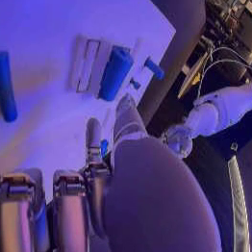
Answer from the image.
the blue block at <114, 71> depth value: 0.161 meters
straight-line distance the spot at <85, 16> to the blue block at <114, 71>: 0.064 meters
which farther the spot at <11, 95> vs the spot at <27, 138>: the spot at <27, 138>
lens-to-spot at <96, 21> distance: 0.130 meters
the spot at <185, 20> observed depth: 0.317 meters
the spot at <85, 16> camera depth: 0.115 meters
